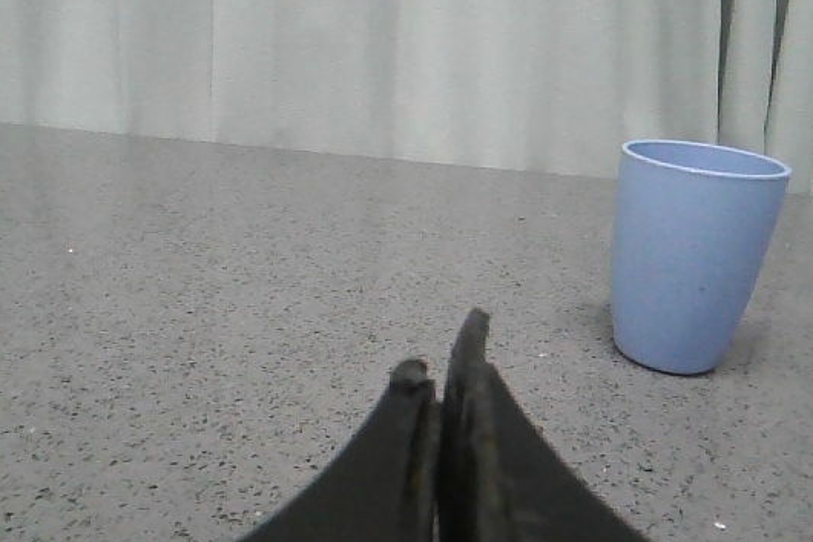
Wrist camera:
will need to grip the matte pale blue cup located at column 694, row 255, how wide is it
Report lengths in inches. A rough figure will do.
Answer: 3
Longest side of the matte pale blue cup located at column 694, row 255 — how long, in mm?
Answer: 122
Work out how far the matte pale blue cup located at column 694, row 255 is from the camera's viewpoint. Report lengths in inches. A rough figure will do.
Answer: 14
